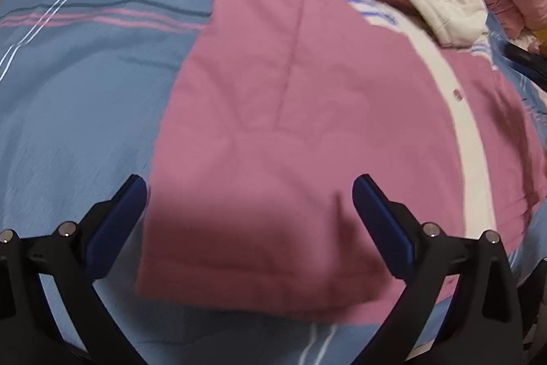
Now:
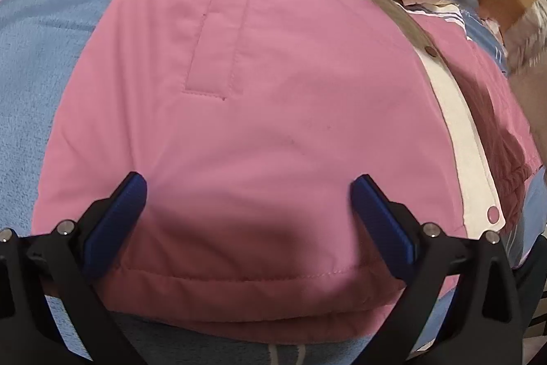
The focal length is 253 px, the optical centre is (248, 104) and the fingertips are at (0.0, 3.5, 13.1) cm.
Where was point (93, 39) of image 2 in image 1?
[180, 80]
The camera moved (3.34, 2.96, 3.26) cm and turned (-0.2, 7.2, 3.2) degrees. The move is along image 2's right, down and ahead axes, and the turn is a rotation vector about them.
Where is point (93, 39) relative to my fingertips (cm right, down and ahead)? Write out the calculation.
Match in image 1: (180, 80)
Lens distortion: too large to triangulate
Depth ≈ 12.9 cm
Right of the camera ≈ -9.4 cm
Down from the camera ≈ -4.0 cm
From the fingertips = (right, down, depth) - fingertips = (-9.4, -4.0, 12.9) - (0.0, 3.5, 13.1) = (-9.4, -7.5, -0.2) cm
Would closing now pinch that exact spot? no
